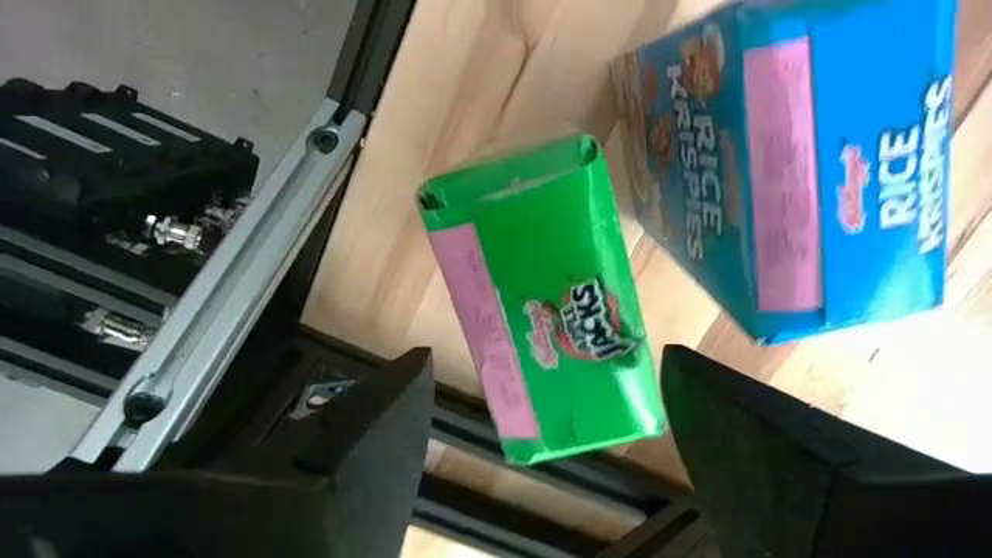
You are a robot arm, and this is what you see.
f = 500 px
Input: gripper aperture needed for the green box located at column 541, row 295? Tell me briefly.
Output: Maybe 0.040 m.
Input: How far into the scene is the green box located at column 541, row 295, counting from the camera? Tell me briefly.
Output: Roughly 0.110 m.
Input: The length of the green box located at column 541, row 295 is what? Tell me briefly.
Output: I'd guess 0.075 m.
